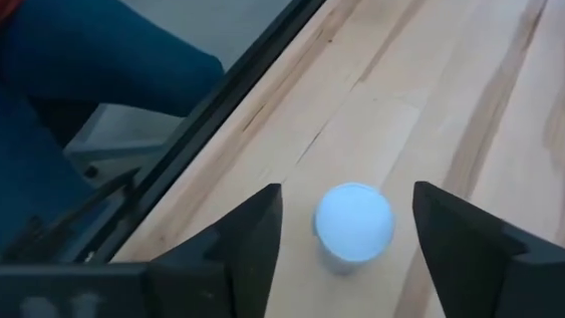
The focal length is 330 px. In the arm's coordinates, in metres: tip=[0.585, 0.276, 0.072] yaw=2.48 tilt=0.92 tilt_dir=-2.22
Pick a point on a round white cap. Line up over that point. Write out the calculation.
Round white cap: at (354, 222)
Where the gripper would land: (340, 194)
Offset right in the picture ≈ 0.005 m
Offset up in the picture ≈ -0.009 m
Picture right, in the arm's axes = (cos(yaw), sin(yaw)) = (cos(2.48), sin(2.48)) = (-0.789, 0.614)
Picture up, in the arm's axes = (-sin(yaw), cos(yaw)) = (-0.614, -0.789)
Move = offset right × picture right + offset up × picture up = 0.005 × (-0.789, 0.614) + (-0.009) × (-0.614, -0.789) = (0.002, 0.010) m
Goal = tip + move = (0.585, 0.276) + (0.002, 0.010) = (0.587, 0.286) m
Length of the move = √(0.002² + 0.010²) = 0.010 m
Already lined up (within 0.02 m)? 0.010 < 0.02, so yes
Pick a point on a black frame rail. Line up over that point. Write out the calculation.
Black frame rail: at (217, 107)
Where the gripper would land: (340, 194)
Offset right in the picture ≈ -0.068 m
Offset up in the picture ≈ 0.080 m
Picture right, in the arm's axes = (cos(yaw), sin(yaw)) = (cos(2.48), sin(2.48)) = (-0.789, 0.614)
Picture up, in the arm's axes = (-sin(yaw), cos(yaw)) = (-0.614, -0.789)
Move = offset right × picture right + offset up × picture up = -0.068 × (-0.789, 0.614) + 0.080 × (-0.614, -0.789) = (0.005, -0.105) m
Goal = tip + move = (0.585, 0.276) + (0.005, -0.105) = (0.590, 0.171) m
Length of the move = √(0.005² + (-0.105)²) = 0.105 m
Already lined up (within 0.02 m)? 0.105 ≥ 0.02, so no
